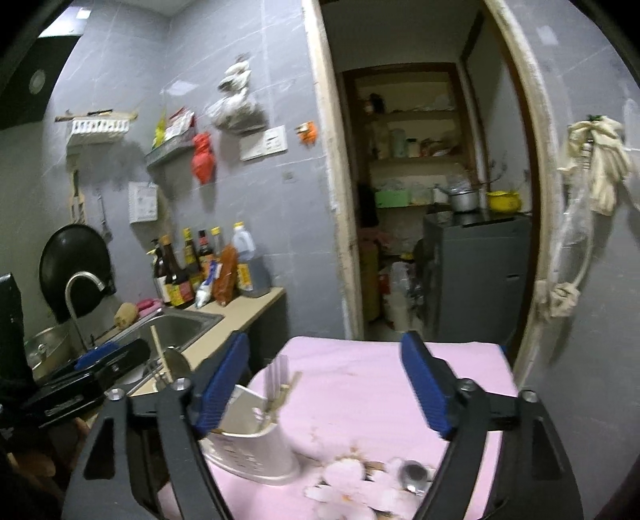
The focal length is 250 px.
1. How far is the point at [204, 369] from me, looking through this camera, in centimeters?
8.4cm from the camera.
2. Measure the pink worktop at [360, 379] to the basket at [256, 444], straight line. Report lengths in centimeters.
They're about 23.9cm apart.
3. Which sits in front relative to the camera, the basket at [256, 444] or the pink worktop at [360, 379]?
The basket.
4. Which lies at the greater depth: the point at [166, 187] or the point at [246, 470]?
The point at [166, 187] is the more distant one.
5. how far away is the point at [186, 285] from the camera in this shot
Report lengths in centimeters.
That's 78.5cm.
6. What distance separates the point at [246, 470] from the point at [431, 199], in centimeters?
I get 192.7cm.
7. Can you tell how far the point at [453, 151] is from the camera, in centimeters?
Roughly 157.4cm from the viewpoint.
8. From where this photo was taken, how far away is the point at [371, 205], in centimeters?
Approximately 176.0cm.
